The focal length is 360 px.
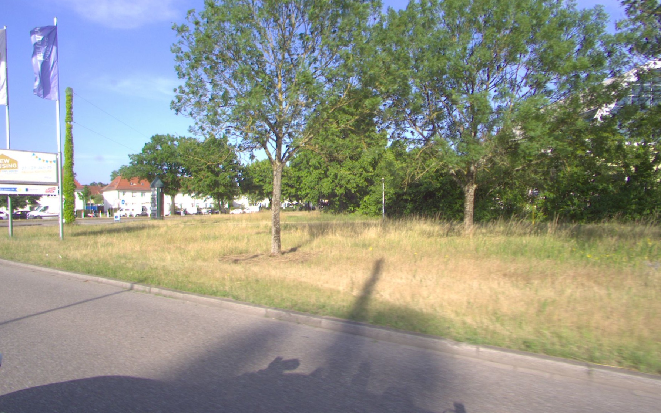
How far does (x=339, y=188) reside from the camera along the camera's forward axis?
40845 millimetres

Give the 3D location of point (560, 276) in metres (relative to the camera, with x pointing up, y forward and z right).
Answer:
(-1.37, 7.41, 4.64)

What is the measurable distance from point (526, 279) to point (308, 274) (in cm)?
475

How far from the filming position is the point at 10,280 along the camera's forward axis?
806 centimetres

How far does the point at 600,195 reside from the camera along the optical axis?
79.4ft

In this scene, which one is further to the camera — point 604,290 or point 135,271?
point 135,271

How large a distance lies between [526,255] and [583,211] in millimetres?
18209

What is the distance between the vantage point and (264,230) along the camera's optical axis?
22.6 metres

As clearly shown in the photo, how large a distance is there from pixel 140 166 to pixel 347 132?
54368mm

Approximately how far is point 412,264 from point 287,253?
16.2 feet

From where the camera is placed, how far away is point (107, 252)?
40.8 ft

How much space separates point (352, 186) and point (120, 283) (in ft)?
86.2

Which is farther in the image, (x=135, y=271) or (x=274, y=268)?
(x=274, y=268)

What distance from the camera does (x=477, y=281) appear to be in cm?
744

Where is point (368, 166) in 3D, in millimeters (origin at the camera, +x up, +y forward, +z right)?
(3581, 33761, 3518)

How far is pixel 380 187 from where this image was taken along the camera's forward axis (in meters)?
34.0

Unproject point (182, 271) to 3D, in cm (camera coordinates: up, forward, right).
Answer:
(-148, 840, -346)

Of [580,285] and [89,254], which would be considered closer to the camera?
[580,285]

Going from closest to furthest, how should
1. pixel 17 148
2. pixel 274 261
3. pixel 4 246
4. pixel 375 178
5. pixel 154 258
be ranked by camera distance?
pixel 274 261 < pixel 154 258 < pixel 4 246 < pixel 17 148 < pixel 375 178

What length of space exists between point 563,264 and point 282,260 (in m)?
7.47

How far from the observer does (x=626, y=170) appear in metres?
22.2

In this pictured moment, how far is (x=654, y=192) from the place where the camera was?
22310 mm

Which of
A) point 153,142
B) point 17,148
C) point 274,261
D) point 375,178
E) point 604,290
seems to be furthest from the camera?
point 153,142
